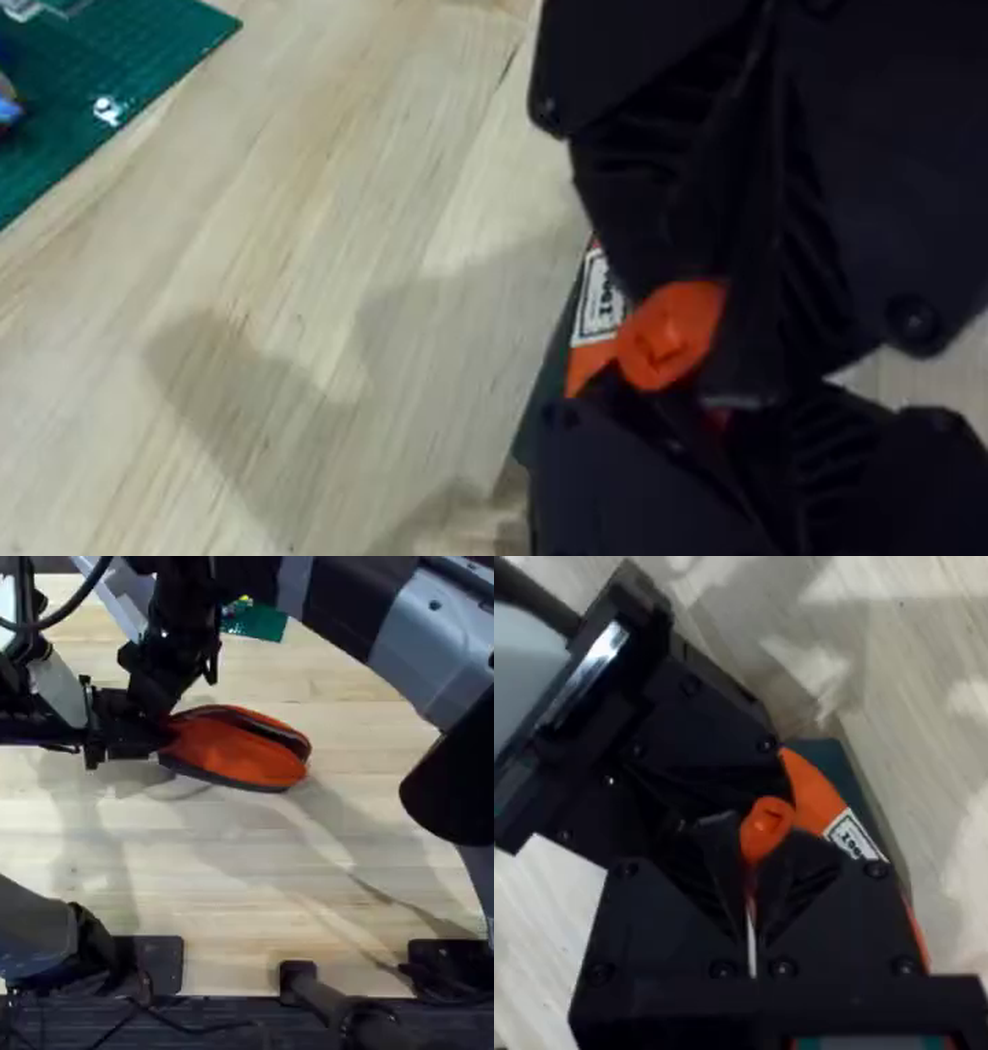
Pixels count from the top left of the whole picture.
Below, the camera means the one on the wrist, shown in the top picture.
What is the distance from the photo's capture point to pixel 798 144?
0.468ft

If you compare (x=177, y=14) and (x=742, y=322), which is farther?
(x=177, y=14)

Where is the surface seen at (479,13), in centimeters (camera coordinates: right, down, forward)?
(-0.7, -13.2, 38.8)

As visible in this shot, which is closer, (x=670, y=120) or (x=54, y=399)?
(x=670, y=120)

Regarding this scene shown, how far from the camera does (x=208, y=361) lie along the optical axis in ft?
0.929

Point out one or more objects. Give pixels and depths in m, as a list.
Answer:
- green brick baseplate (70, 73): 0.356 m
- white label (602, 301): 0.207 m

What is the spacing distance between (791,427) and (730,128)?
0.207ft

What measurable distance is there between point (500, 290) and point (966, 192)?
0.196 metres

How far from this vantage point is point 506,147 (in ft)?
1.116

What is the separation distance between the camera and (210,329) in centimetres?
29.0

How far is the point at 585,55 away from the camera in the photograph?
0.167m

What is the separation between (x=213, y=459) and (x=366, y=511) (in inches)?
2.26

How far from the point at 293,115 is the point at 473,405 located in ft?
0.536

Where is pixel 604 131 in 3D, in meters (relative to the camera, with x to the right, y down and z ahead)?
(0.025, -0.033, 0.174)

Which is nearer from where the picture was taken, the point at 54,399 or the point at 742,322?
the point at 742,322

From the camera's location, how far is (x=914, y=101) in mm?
120

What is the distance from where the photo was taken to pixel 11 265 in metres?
0.305

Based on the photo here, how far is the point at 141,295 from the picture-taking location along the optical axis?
298 mm
